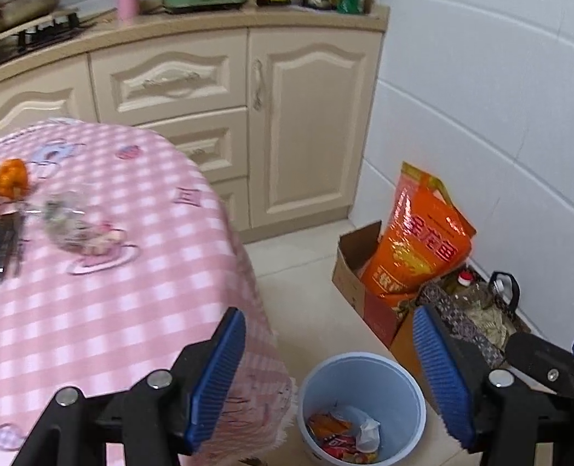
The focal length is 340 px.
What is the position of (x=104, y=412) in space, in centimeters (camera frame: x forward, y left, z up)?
(7.0, 4.9, -4.7)

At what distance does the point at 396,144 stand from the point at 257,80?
45.5 centimetres

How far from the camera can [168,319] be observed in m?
0.178

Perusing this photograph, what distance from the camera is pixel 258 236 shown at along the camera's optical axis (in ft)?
4.028

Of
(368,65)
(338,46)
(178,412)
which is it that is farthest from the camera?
(368,65)

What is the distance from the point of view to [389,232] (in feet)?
2.992

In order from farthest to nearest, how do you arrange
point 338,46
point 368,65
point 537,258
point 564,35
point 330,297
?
point 330,297
point 368,65
point 338,46
point 537,258
point 564,35

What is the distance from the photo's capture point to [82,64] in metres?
0.623

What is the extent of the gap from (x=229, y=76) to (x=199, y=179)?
63.4 cm

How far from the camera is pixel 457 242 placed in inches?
30.99

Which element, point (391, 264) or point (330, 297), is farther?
point (330, 297)

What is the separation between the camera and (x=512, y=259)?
2.154 feet

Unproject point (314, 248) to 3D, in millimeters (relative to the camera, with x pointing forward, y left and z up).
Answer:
(1239, -99, -57)

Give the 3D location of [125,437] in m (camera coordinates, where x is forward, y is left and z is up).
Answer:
(0.058, 0.037, -0.044)

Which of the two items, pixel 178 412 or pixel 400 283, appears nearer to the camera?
pixel 178 412

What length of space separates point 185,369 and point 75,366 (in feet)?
0.384

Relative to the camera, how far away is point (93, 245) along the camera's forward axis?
220 mm

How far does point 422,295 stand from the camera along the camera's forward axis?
0.735 meters

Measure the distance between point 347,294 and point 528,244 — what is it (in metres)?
0.570

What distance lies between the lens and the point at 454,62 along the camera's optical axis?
662mm

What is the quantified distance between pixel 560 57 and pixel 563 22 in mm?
74

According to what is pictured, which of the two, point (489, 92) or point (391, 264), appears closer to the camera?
point (489, 92)

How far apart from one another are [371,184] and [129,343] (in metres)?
1.081
